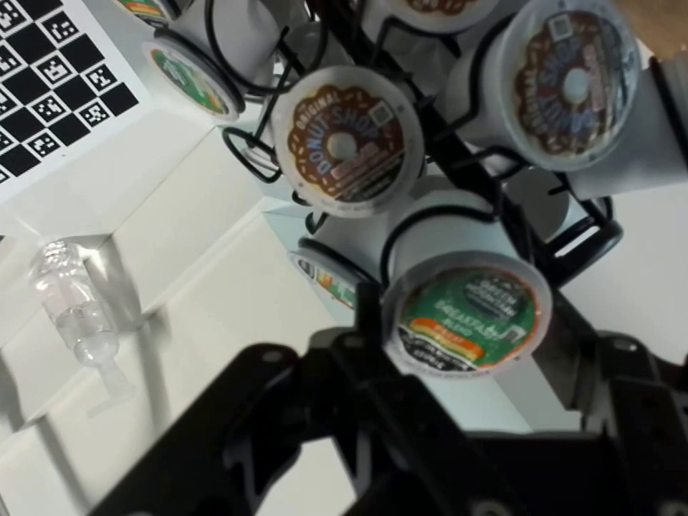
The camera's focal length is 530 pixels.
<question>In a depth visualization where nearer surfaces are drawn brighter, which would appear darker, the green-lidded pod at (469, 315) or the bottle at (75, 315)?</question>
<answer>the bottle</answer>
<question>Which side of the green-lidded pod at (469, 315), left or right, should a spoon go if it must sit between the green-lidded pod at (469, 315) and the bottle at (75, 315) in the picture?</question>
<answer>left</answer>
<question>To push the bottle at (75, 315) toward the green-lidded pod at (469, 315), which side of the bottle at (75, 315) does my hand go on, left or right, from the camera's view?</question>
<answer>left</answer>
